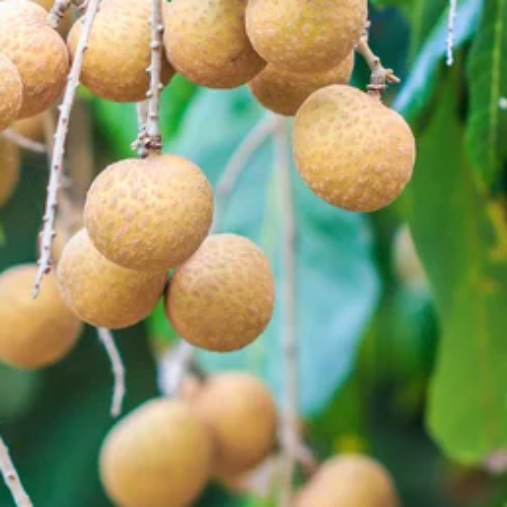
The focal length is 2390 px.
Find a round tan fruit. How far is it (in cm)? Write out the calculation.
Location: (150, 213)
Endpoints: (89, 232), (211, 191)
Apparent span = √((211 - 89)² + (232 - 191)²) = 129 px
Actual span ≈ 2.1 cm
Depth = focal length · actual span / apparent span = 2390 · 2.1 / 129 = 38.9 cm
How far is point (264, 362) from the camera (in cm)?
61.9
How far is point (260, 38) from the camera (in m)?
0.39
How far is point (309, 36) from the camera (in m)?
0.39
